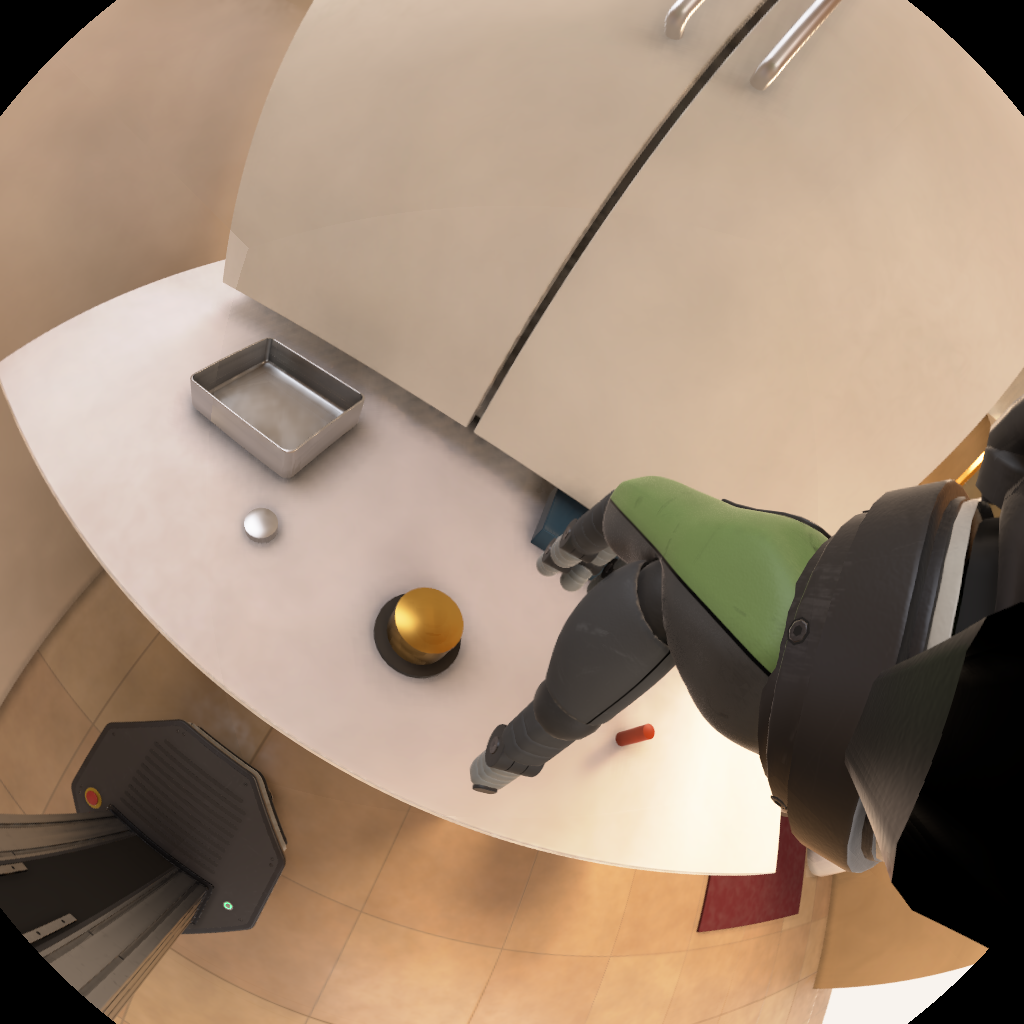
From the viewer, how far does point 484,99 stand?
0.698ft

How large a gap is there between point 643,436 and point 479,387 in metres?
0.185

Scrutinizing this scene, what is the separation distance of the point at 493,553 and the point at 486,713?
0.555 ft

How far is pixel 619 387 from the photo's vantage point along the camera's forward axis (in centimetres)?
36.7

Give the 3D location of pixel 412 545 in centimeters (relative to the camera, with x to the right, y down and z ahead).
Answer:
(-9.7, 3.2, 36.9)

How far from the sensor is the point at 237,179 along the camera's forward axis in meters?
0.514

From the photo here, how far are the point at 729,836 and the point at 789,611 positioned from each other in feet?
1.655

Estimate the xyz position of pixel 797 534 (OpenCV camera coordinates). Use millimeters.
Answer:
(53, 4, 59)

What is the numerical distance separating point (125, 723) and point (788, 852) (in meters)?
2.901

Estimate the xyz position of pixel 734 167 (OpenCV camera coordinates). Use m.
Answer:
(0.188, -0.291, 0.198)

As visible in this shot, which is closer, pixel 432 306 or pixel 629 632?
pixel 629 632

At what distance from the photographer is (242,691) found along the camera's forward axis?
0.705ft

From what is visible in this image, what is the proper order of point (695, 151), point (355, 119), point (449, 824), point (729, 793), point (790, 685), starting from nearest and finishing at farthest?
1. point (790, 685)
2. point (695, 151)
3. point (355, 119)
4. point (729, 793)
5. point (449, 824)

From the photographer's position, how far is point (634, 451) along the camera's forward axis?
405 mm

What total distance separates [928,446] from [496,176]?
54.3 cm

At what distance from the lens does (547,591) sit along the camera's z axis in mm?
415

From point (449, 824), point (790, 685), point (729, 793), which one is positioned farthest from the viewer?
point (449, 824)

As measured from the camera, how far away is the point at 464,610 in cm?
35.3

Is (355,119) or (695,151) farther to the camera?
(355,119)

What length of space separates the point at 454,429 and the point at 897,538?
50.5cm

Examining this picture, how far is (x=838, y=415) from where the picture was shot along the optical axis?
0.294m

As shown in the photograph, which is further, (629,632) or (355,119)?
(355,119)

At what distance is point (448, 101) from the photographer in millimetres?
218
